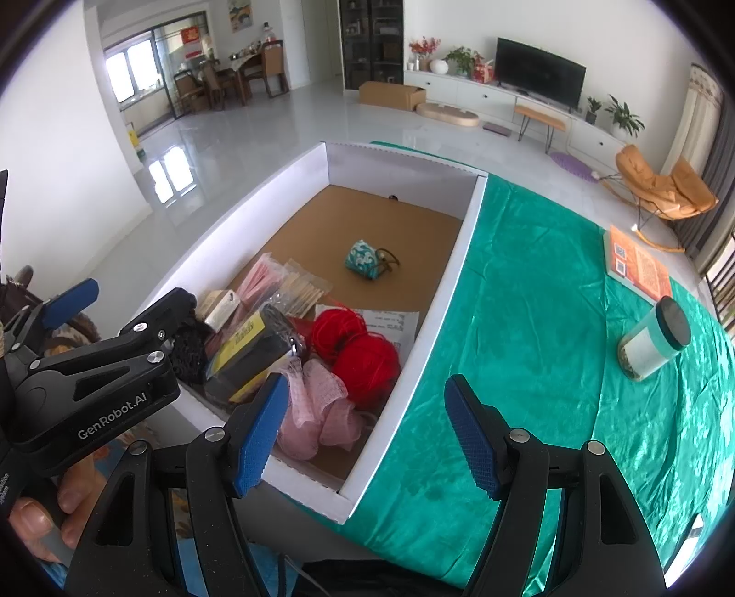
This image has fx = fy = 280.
**Question:** The teal pouch: more than 7 inches from the lens or not? (yes/no)
**Answer:** yes

**Question:** Is a yellow-labelled pack visible? (yes/no)
**Answer:** yes

**Question:** Would you say the white cardboard box seen at (453, 270) lies more than 20 inches from where the camera is? (yes/no)
**Answer:** no

**Question:** is the spot at pixel (348, 466) nearer to camera compared to the spot at pixel (525, 233)
(yes/no)
**Answer:** yes

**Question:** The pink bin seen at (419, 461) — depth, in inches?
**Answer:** no pink bin in this image

**Question:** distance from camera to the green tablecloth seen at (542, 294), in inches?
**Answer:** 14.6 inches

**Question:** Please give distance of the spot at pixel (573, 453) from the spot at pixel (153, 272). (in inches)
**Answer:** 67.3 inches

